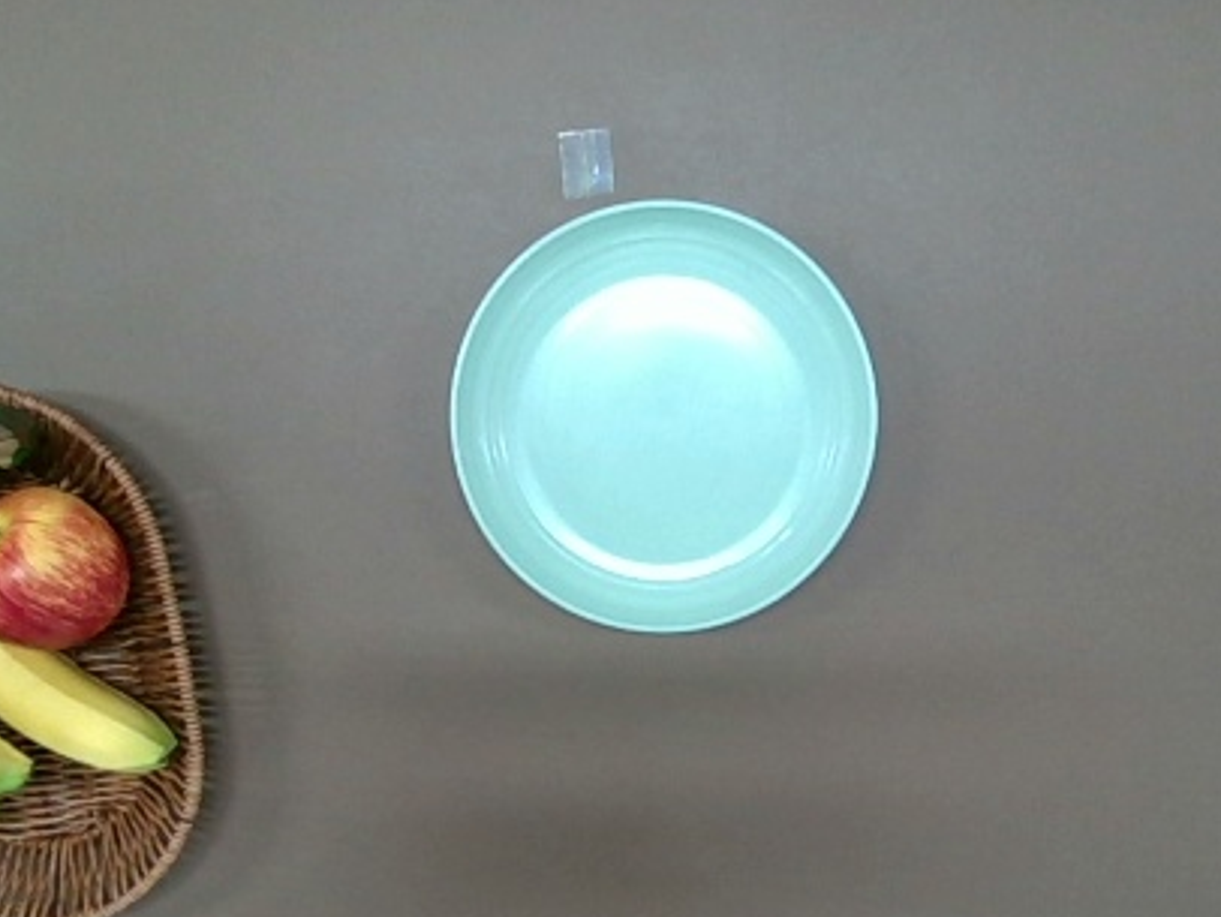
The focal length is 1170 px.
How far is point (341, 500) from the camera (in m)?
0.573
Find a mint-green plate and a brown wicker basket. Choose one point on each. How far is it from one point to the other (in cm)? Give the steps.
Mint-green plate: pixel (663, 377), depth ≈ 55.2 cm
Brown wicker basket: pixel (82, 840), depth ≈ 60.4 cm
Offset across the image ≈ 37.8 cm
Depth offset = 60.4 − 55.2 = 5.2 cm
Distance = √(offset across the image² + depth offset²) = √(37.8² + 5.2²) = 38.2 cm
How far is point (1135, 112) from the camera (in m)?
0.525
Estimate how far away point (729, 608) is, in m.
0.554
